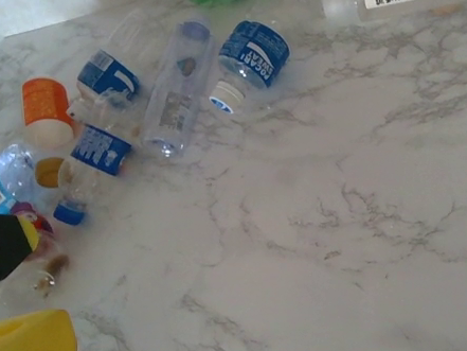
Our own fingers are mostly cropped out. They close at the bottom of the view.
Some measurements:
### Should you shift left or right to be lined up with the cap at [228, 98]?
left

### Forward gap along the gripper's axis between gripper tips and the cap at [228, 98]? A rough figure will do. Say it as you would aloud.
three hundred forty-six millimetres

